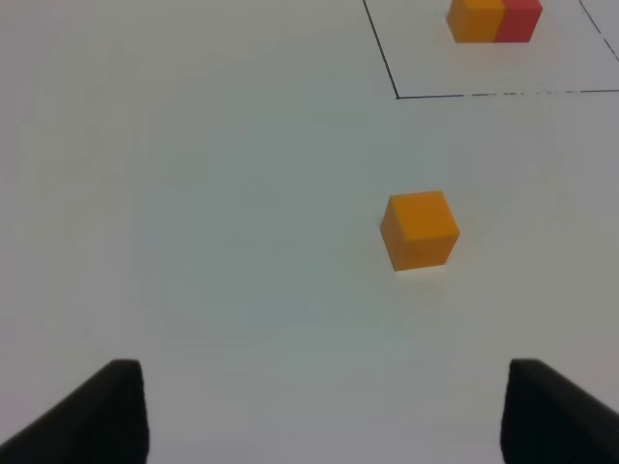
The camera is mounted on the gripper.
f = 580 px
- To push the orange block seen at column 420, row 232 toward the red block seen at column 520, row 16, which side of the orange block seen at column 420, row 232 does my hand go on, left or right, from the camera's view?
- left
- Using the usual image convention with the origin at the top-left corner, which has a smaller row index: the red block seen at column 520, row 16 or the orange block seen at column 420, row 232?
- the red block
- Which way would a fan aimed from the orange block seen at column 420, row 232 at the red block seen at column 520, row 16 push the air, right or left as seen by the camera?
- right
